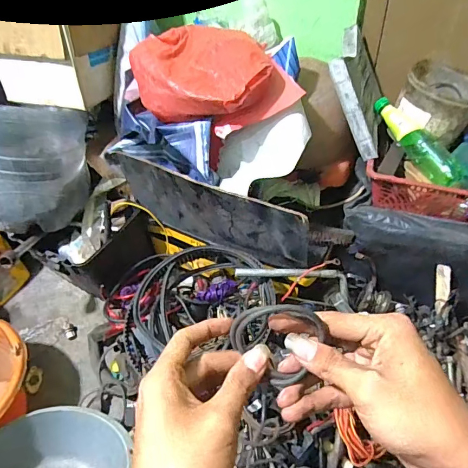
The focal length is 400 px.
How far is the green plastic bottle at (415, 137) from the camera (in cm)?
77.4
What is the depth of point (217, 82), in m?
0.652
